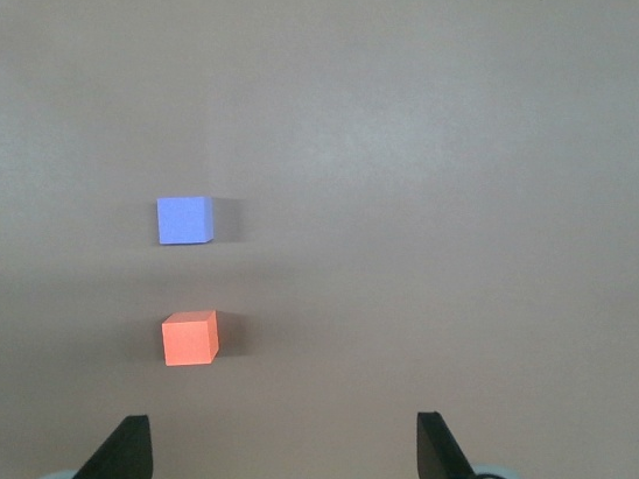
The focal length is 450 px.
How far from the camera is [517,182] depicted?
65.5 cm

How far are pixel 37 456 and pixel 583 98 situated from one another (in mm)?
974

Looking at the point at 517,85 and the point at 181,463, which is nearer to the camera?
the point at 517,85

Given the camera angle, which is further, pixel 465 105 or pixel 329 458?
pixel 329 458

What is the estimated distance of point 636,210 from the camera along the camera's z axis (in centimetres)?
66.4

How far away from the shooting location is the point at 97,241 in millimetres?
648

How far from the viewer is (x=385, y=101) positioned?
639 millimetres

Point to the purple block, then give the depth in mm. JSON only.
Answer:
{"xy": [185, 220], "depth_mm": 587}

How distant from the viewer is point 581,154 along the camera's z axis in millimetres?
653

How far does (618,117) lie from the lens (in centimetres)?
64.9

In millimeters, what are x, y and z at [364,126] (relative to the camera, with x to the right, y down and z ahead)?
(63, -159, 641)

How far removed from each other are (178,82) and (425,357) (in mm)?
534

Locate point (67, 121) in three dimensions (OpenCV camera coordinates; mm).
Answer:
(-354, -165, 630)

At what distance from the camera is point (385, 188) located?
651 millimetres

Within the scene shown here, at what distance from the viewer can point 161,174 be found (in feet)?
2.100

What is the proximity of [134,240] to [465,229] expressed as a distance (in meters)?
0.481

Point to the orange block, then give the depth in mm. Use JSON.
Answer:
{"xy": [190, 336], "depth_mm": 603}

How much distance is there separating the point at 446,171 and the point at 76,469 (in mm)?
724
